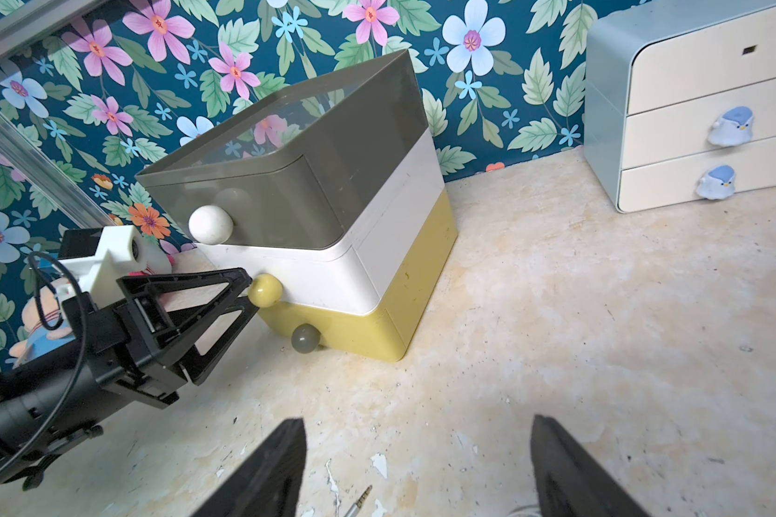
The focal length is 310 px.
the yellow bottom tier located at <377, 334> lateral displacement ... 30 mm left.
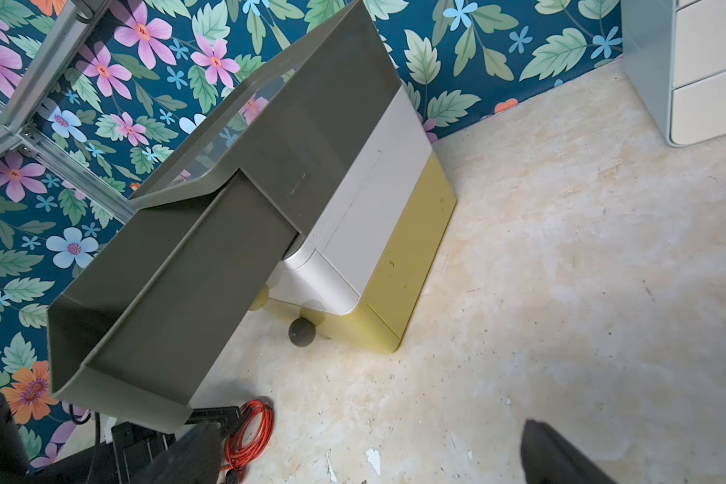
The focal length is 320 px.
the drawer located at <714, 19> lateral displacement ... 230 mm right.
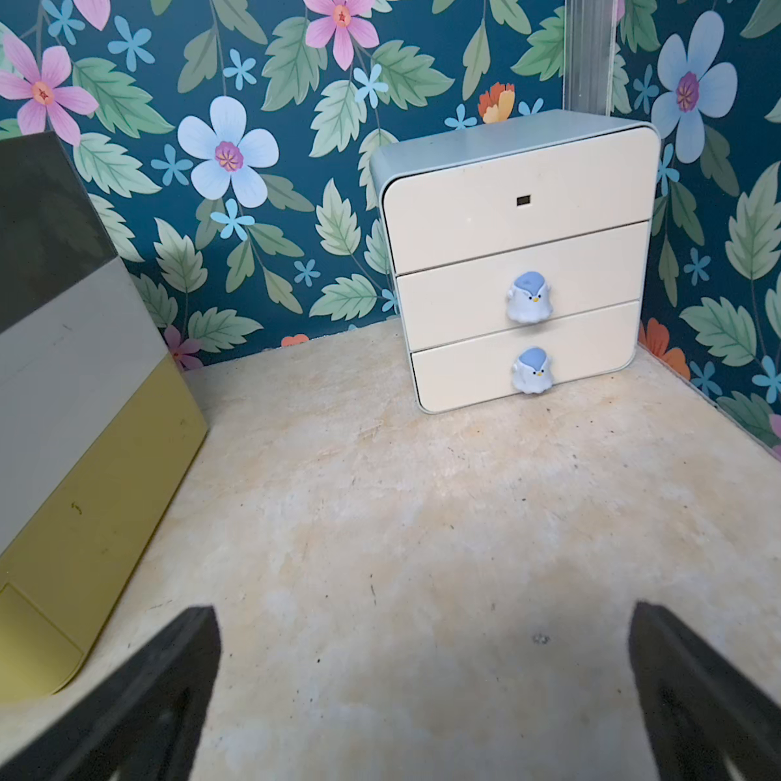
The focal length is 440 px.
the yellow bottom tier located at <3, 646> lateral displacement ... 193 mm left.
